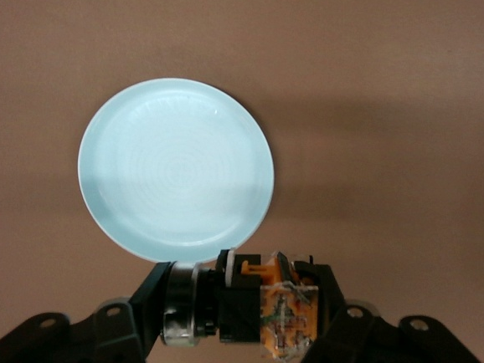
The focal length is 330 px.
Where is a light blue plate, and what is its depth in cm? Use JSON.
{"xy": [175, 164], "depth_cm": 32.2}
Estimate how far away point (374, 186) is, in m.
0.344
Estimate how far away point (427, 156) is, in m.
0.338
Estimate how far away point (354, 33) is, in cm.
30.5
